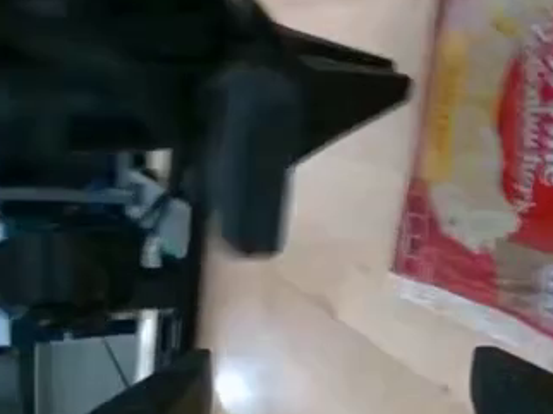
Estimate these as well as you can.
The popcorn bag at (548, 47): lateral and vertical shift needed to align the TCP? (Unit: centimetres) Move 8.6 cm to the right and 6.3 cm up.
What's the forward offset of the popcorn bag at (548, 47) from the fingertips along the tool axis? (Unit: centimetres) 12.5 cm or so.
